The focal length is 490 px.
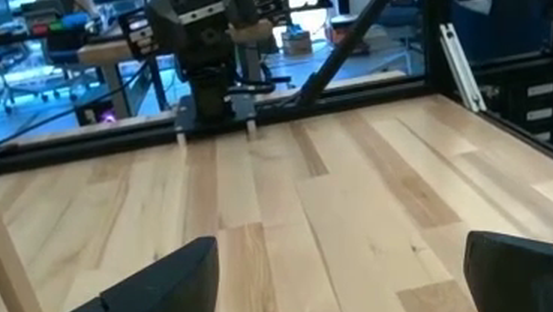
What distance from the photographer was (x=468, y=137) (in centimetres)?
61.9

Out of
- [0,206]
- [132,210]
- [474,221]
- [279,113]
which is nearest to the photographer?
[474,221]

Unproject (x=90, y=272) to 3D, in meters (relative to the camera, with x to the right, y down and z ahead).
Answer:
(-0.172, 0.108, 0.452)

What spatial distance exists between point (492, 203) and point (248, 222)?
9.51 inches

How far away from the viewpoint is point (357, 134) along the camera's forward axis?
2.251ft

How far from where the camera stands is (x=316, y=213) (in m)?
0.491

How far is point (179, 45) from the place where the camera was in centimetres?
57.8

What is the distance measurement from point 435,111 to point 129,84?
194.8cm

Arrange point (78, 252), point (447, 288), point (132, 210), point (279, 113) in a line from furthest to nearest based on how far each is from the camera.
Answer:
1. point (279, 113)
2. point (132, 210)
3. point (78, 252)
4. point (447, 288)

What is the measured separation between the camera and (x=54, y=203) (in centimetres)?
61.3

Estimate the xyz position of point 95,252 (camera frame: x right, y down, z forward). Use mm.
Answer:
(-180, 97, 487)

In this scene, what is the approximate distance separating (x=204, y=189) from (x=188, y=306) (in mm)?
505

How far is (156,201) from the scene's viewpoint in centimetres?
57.3

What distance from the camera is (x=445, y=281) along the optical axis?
364mm

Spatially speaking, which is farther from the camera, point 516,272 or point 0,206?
point 0,206

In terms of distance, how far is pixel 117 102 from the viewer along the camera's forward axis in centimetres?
227.6

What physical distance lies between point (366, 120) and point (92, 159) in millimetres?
419

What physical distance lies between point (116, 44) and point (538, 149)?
1.971m

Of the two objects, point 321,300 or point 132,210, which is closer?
point 321,300

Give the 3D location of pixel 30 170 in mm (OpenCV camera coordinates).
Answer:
(-369, 22, 740)

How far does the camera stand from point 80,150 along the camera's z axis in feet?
2.486

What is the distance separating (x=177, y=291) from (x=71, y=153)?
0.738 m

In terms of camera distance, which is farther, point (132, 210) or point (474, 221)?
point (132, 210)
